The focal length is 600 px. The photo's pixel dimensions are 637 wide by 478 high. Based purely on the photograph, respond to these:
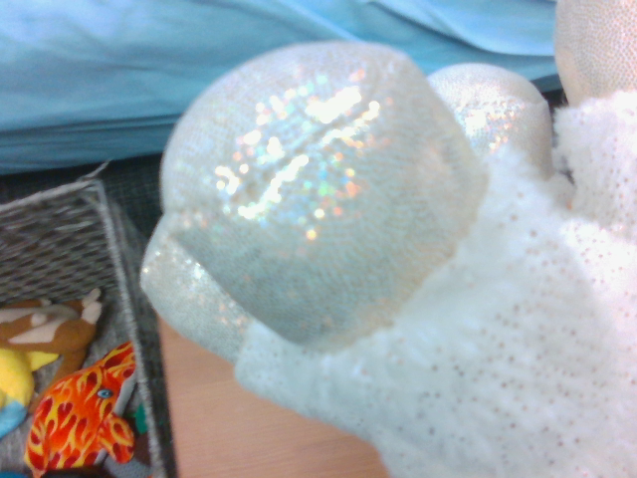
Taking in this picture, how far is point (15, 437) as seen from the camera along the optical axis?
834 mm

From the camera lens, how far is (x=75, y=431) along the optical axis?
787mm

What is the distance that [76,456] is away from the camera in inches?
30.73

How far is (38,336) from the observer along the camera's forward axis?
32.74 inches

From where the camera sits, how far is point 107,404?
79.9cm

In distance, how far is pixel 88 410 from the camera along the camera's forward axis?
2.605 feet

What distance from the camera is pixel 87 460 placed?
0.782 meters

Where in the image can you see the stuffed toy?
(468, 330)

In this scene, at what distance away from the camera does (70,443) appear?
783mm
